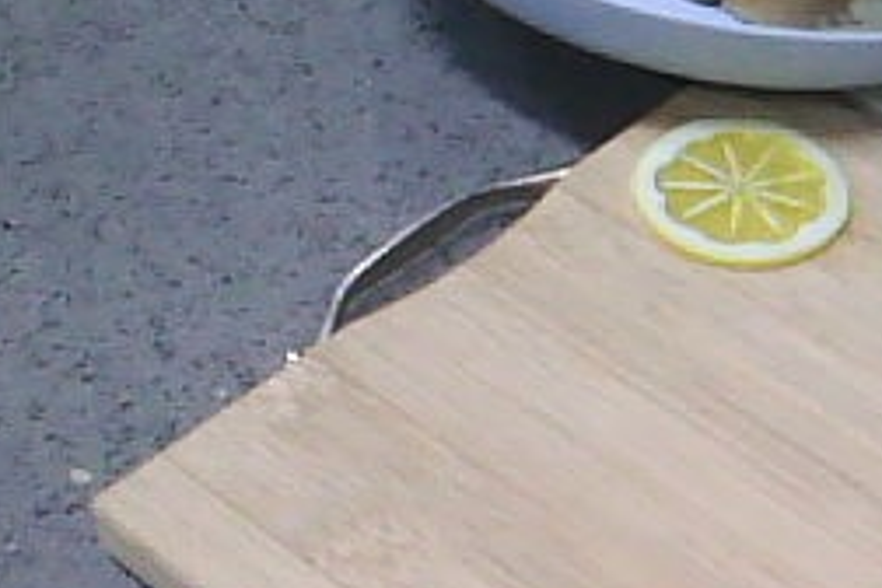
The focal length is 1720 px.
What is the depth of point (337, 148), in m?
0.49
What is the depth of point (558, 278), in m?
0.44
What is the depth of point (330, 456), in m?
0.39
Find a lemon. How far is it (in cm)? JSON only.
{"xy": [740, 194], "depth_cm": 45.7}
